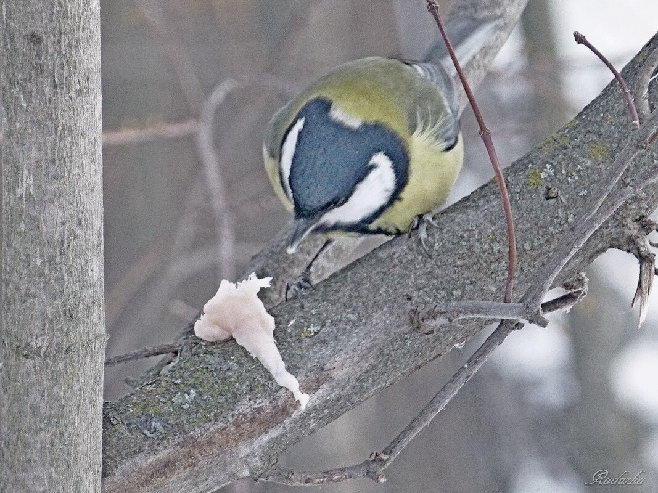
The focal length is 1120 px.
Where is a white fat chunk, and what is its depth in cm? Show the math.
Position in the image: (246, 327)
Opposite edges: (217, 289), (306, 402)
Apparent size = sqrt((306 - 217)^2 + (402 - 289)^2) = 144 px
Actual size: about 3.3 cm
Distance = focal length * actual size / apparent size = 1120 * 3.3 / 144 = 25.7 cm
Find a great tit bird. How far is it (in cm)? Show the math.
Position in the image: (372, 142)
Opposite edges: (288, 244), (496, 21)
Apparent size = sqrt((496 - 288)^2 + (244 - 21)^2) = 305 px
Actual size: about 8.5 cm
Distance = focal length * actual size / apparent size = 1120 * 8.5 / 305 = 31.2 cm
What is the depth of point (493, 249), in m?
0.259
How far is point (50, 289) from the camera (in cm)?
21.9
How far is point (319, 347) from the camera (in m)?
0.250
